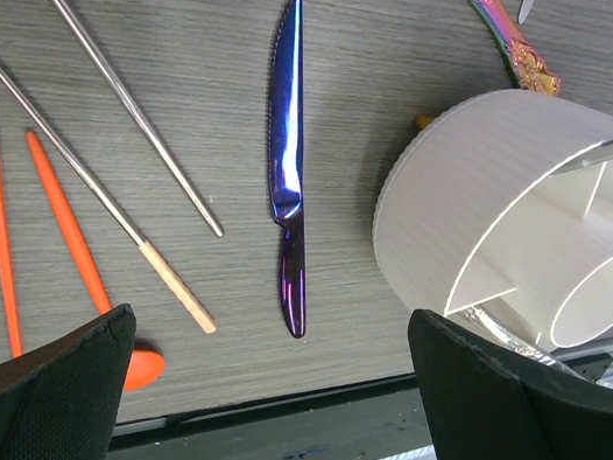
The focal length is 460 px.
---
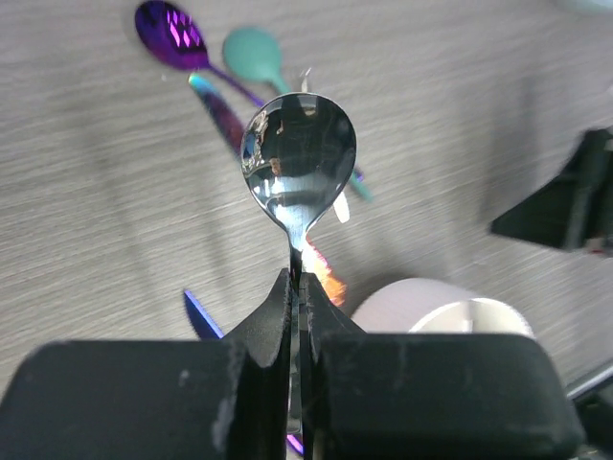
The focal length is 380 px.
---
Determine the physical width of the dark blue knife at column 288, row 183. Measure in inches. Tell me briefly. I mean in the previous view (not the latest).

0.7 in wide.

